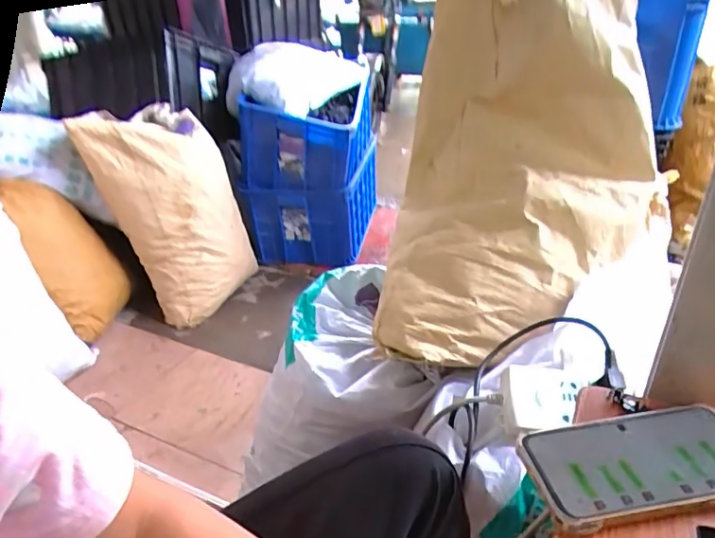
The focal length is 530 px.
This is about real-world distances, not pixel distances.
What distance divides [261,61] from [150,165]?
1.963 ft

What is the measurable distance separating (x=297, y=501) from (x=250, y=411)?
97.1 cm

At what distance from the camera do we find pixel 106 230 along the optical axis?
1583 mm

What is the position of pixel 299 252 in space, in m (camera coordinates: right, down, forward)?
(-0.208, -0.059, 1.884)

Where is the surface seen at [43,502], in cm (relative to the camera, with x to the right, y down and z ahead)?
(-15.4, 11.4, 25.8)

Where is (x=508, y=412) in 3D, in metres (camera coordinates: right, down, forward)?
(0.167, 0.159, 0.584)

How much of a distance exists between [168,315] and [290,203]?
552 mm

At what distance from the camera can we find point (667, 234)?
3.587 ft

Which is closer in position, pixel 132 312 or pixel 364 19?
pixel 132 312

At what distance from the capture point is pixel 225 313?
162.8 cm

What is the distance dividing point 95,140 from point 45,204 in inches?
9.42

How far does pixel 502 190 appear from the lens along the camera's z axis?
0.697 m

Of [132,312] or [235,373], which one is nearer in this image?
[235,373]

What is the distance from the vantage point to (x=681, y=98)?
140.2 cm

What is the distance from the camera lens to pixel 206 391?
1.354 metres

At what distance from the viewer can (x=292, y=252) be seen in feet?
6.178

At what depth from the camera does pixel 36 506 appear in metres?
0.257

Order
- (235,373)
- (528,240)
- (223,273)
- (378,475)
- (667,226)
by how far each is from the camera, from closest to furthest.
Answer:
(378,475) → (528,240) → (667,226) → (235,373) → (223,273)

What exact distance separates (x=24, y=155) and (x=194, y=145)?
46.6 centimetres

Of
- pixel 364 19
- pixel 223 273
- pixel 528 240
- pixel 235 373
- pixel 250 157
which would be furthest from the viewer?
pixel 364 19

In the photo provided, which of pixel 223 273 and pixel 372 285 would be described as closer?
pixel 372 285

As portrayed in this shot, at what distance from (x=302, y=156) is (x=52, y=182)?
2.413ft

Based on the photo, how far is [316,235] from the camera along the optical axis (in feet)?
6.297
